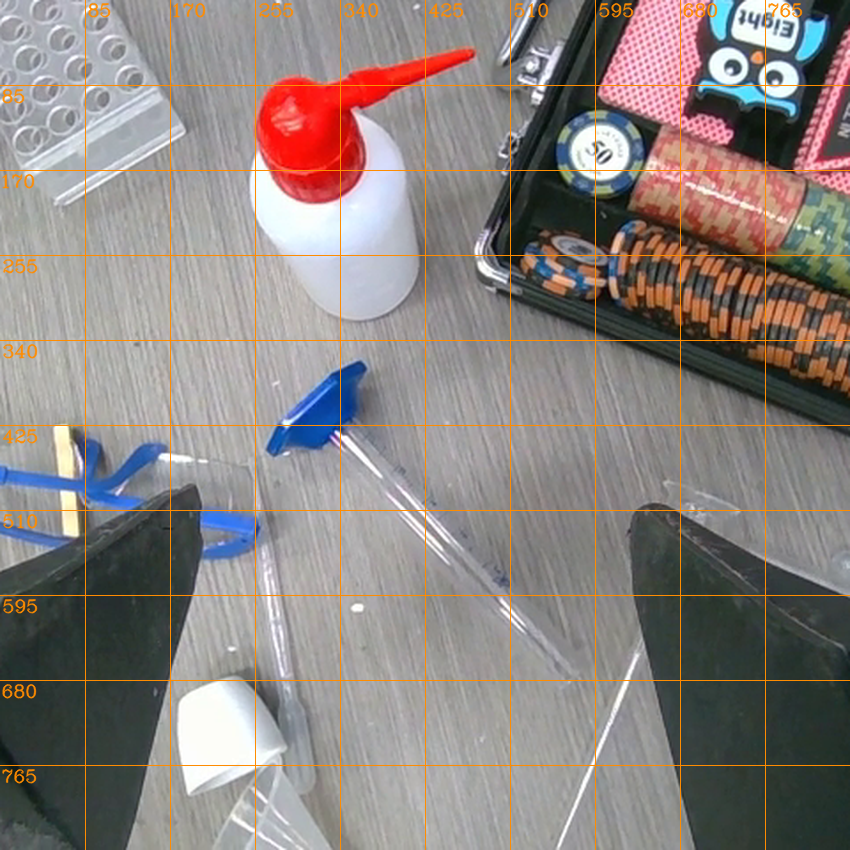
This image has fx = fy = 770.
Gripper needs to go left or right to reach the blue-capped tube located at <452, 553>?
right
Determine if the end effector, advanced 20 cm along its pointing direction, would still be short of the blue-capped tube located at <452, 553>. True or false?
false
